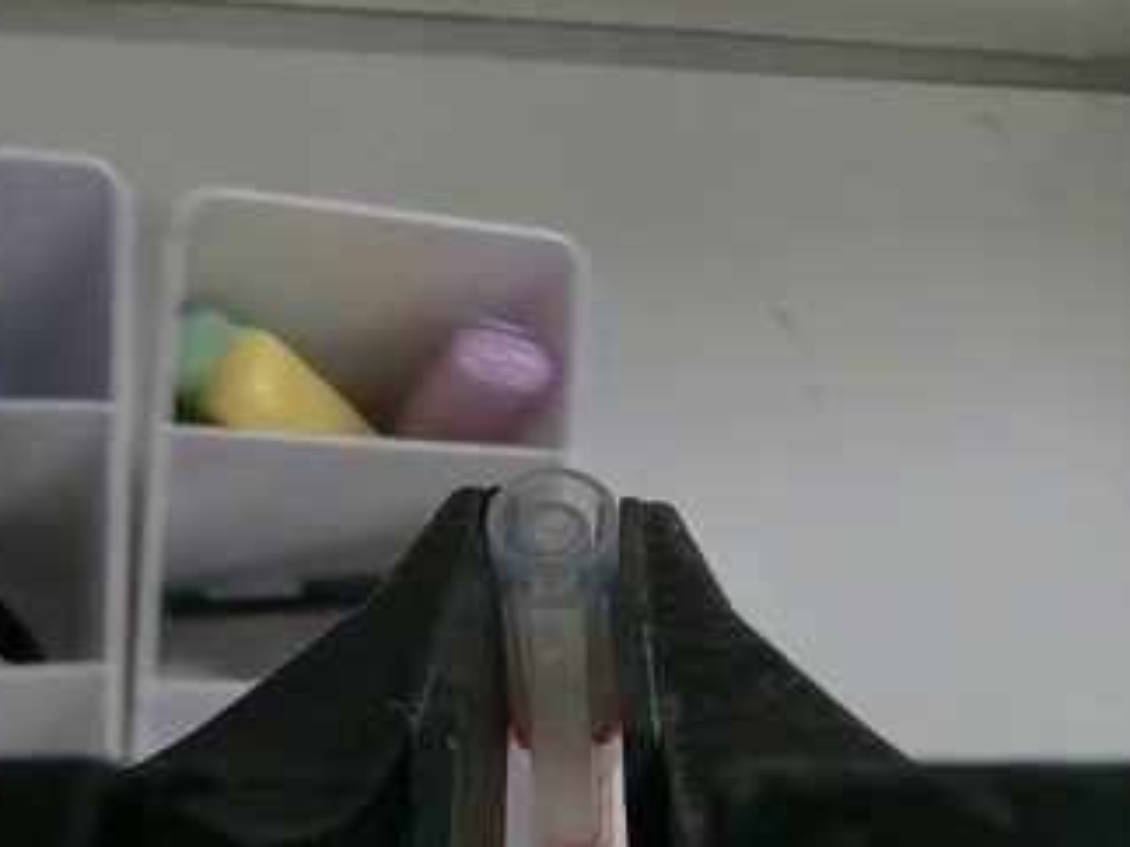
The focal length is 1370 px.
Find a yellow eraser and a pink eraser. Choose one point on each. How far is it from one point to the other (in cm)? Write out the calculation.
Yellow eraser: at (257, 390), depth ≈ 29.9 cm
Pink eraser: at (491, 376), depth ≈ 32.4 cm
Gap across the image ≈ 4.9 cm
Depth gap = 32.4 − 29.9 = 2.5 cm
Distance = √(gap across the image² + depth gap²) = √(4.9² + 2.5²) = 5.5 cm
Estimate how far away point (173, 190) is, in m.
0.445
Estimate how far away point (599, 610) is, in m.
0.123
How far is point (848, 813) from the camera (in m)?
0.033
